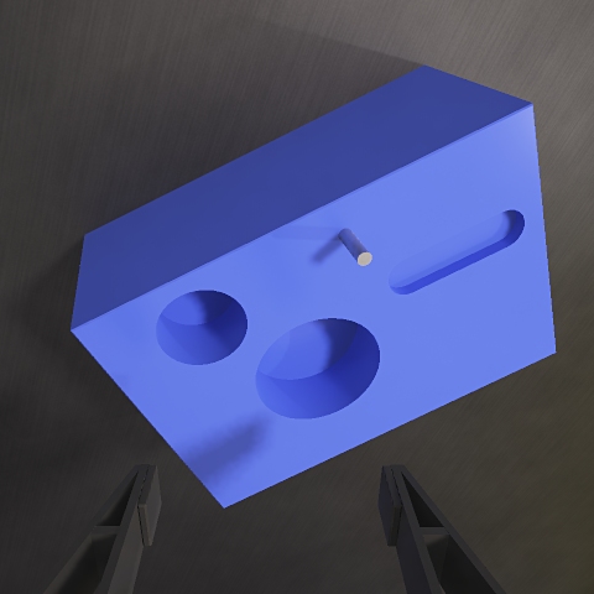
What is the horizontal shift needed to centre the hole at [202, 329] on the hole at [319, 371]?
approximately 0.05 m

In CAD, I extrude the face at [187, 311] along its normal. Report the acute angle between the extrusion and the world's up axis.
approximately 0 degrees

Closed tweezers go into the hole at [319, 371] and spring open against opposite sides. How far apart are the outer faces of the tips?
approximately 0.05 m

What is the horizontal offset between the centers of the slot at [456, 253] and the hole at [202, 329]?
approximately 0.09 m

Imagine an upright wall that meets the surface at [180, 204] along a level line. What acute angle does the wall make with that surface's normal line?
approximately 90 degrees

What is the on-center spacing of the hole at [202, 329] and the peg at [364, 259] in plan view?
approximately 0.05 m

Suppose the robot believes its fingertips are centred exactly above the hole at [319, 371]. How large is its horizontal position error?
approximately 0.03 m

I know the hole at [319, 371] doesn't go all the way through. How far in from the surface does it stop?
approximately 0.02 m

